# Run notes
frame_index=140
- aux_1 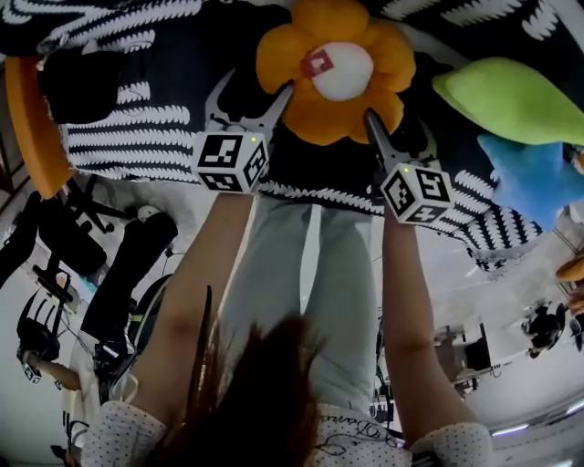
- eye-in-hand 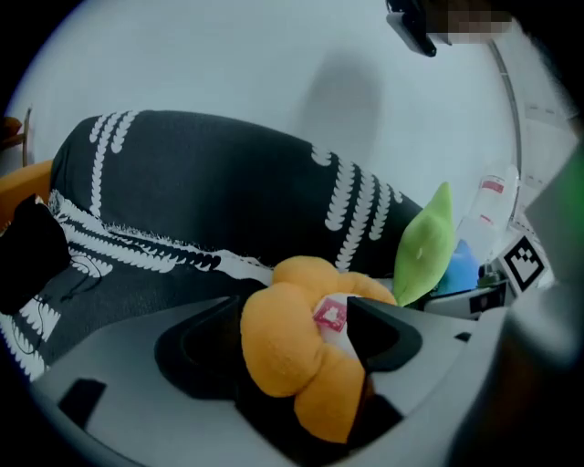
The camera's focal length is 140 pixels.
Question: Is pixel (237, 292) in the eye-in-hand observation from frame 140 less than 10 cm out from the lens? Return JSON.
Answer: {"answer": false}

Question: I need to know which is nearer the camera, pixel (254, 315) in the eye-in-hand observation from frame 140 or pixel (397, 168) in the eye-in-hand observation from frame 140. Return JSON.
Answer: {"answer": "pixel (254, 315) in the eye-in-hand observation from frame 140"}

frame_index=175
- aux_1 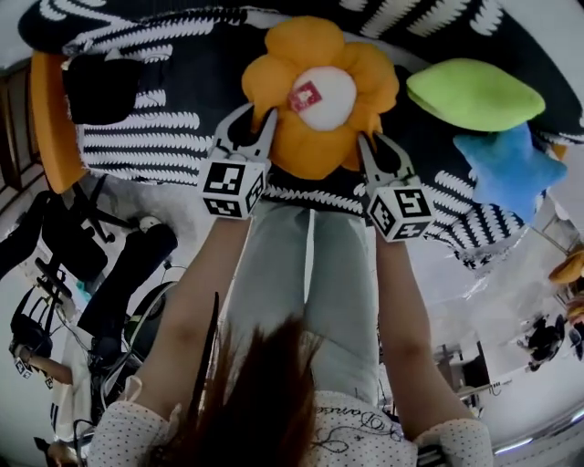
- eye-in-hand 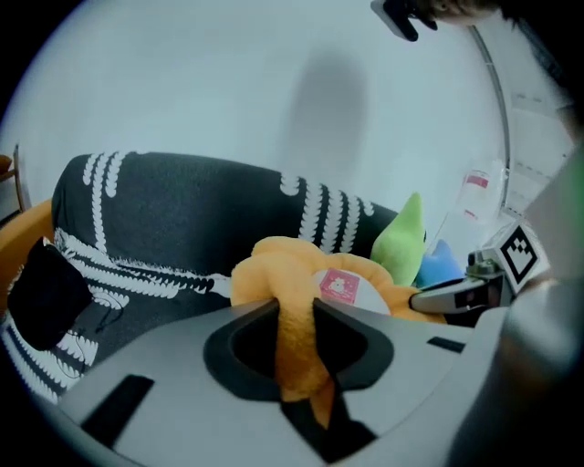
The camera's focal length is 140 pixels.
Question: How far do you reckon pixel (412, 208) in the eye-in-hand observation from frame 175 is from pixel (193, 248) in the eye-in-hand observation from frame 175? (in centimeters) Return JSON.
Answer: {"answer_cm": 57.2}

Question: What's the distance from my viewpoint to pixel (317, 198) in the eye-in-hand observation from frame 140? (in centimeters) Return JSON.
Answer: {"answer_cm": 27.3}

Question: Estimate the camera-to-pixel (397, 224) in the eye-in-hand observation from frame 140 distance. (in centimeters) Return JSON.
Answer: {"answer_cm": 34.5}

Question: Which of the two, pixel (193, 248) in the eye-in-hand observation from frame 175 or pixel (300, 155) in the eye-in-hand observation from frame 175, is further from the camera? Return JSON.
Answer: {"answer": "pixel (300, 155) in the eye-in-hand observation from frame 175"}

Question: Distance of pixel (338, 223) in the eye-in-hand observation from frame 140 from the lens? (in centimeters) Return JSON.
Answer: {"answer_cm": 29.8}

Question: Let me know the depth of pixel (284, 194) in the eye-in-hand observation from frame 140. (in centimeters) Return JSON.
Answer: {"answer_cm": 25.5}

